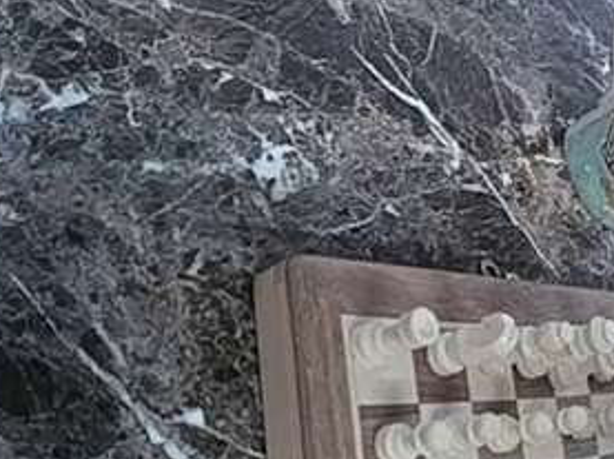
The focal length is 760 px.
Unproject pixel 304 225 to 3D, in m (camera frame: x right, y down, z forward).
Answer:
(-0.001, -0.002, 0.313)

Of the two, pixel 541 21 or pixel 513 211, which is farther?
pixel 541 21

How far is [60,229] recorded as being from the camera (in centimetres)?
24.8

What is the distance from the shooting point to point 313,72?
351 mm

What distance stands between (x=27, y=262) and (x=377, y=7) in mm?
248

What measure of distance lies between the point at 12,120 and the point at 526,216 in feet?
0.920

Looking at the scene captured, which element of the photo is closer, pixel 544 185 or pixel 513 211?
pixel 513 211

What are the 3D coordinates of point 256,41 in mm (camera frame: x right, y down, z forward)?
(-22, -85, 336)

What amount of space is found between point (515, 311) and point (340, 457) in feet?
0.413

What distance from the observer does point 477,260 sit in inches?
14.73

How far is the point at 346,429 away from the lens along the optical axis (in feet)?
0.847

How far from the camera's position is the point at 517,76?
465mm

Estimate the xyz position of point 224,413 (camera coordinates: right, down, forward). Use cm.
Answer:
(-2.8, 6.4, 26.1)

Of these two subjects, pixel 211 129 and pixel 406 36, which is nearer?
pixel 211 129

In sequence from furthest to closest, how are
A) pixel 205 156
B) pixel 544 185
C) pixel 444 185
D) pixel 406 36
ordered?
pixel 544 185, pixel 406 36, pixel 444 185, pixel 205 156

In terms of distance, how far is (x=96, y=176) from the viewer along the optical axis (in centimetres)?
26.3

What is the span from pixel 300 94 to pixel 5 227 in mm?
154

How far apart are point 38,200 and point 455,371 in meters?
0.169

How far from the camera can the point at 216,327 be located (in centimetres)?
27.1

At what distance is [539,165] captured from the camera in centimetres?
44.3

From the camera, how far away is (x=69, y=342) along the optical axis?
0.772 ft

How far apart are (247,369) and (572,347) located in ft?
0.449

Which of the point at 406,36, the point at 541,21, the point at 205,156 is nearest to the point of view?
the point at 205,156
